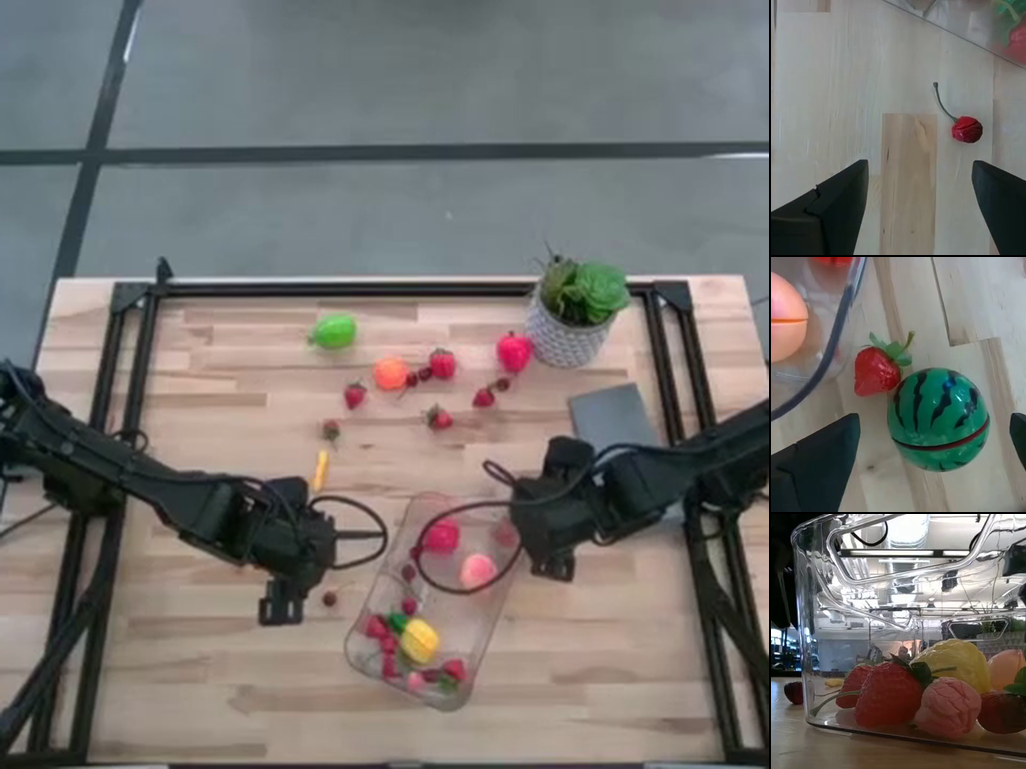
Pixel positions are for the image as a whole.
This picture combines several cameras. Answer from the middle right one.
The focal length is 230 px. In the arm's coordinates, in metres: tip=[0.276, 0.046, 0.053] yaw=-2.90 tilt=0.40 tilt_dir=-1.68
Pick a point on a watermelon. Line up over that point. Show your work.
Watermelon: pixel (937, 418)
Where the gripper would land: (937, 419)
Offset right in the image ≈ -0.001 m
Offset up in the image ≈ 0.001 m
Image right, in the arm's axes = (cos(yaw), sin(yaw)) = (cos(-2.90), sin(-2.90)) = (-0.971, -0.239)
Image up, in the arm's axes = (-sin(yaw), cos(yaw)) = (0.239, -0.971)
Move = offset right * image right + offset up * image up = -0.001 * (-0.971, -0.239) + 0.001 * (0.239, -0.971) = (0.001, -0.001) m
Goal = tip + move = (0.276, 0.046) + (0.001, -0.001) = (0.277, 0.045) m
Length of the move = sqrt(0.001^2 + (-0.001)^2) = 0.001 m
Already lined up (within 0.02 m)? 0.001 < 0.02, so yes
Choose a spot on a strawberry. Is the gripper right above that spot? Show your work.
Strawberry: pixel (874, 370)
Where the gripper would land: (937, 419)
Offset right in the image ≈ -0.033 m
Offset up in the image ≈ 0.028 m
Image right, in the arm's axes = (cos(yaw), sin(yaw)) = (cos(-2.90), sin(-2.90)) = (-0.971, -0.239)
Image up, in the arm's axes = (-sin(yaw), cos(yaw)) = (0.239, -0.971)
Move = offset right * image right + offset up * image up = -0.033 * (-0.971, -0.239) + 0.028 * (0.239, -0.971) = (0.039, -0.019) m
Goal = tip + move = (0.276, 0.046) + (0.039, -0.019) = (0.315, 0.027) m
Length of the move = sqrt(0.039^2 + (-0.019)^2) = 0.043 m
Lined up (within 0.02 m)? 0.043 >= 0.02, so no
